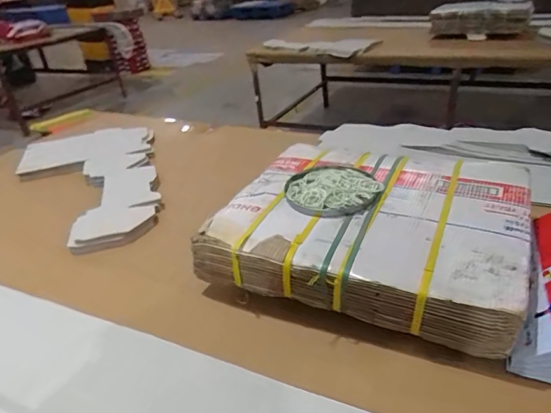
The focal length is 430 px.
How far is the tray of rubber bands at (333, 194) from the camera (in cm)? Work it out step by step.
Edges: (284, 191), (383, 191)
Actual span: about 17.9 cm
Apparent span = 383 - 284 = 99 px
Depth = focal length * actual span / apparent span = 430 * 17.9 / 99 = 77.7 cm
